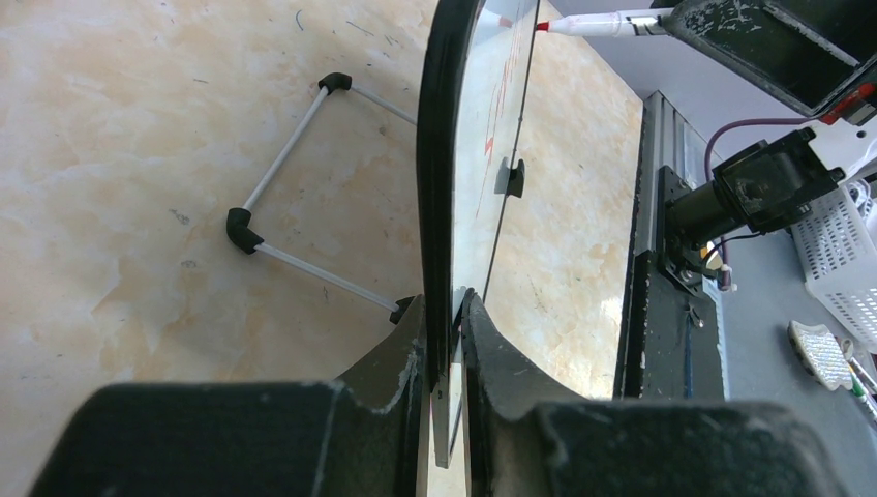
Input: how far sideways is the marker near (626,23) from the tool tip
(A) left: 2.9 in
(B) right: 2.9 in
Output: B
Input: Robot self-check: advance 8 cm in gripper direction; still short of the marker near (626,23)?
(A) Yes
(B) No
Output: A
